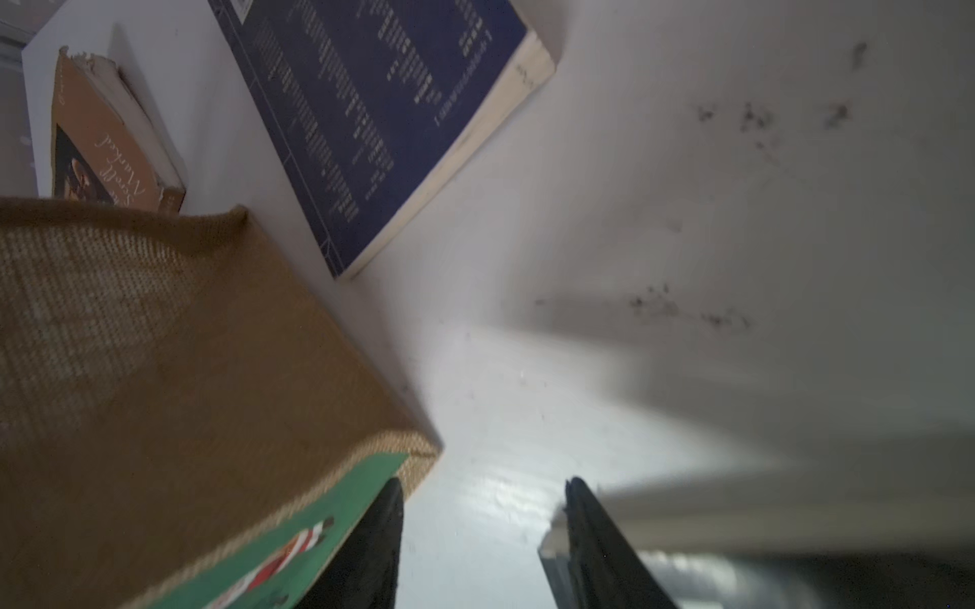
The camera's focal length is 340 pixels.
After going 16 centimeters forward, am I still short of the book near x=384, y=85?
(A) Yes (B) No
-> (B)
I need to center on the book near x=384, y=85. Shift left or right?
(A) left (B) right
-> (A)
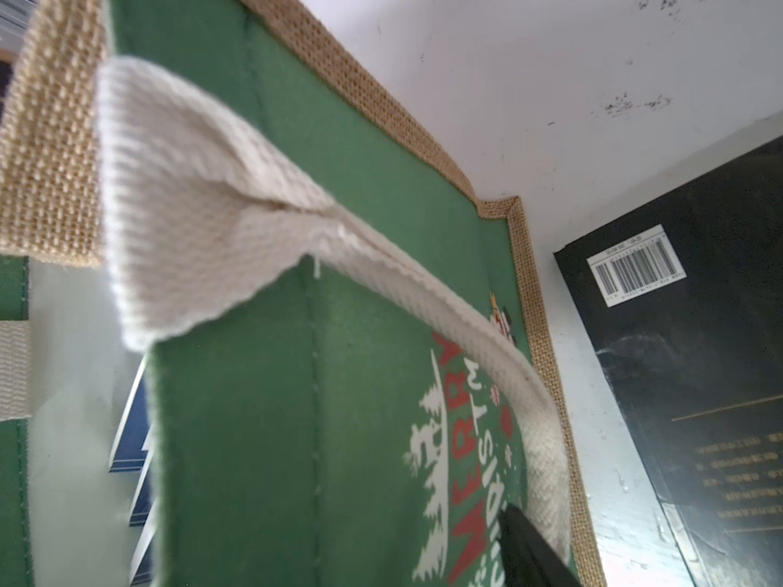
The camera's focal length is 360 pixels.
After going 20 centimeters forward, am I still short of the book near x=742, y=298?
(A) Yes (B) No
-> (B)
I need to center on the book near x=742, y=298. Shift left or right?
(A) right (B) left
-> (A)
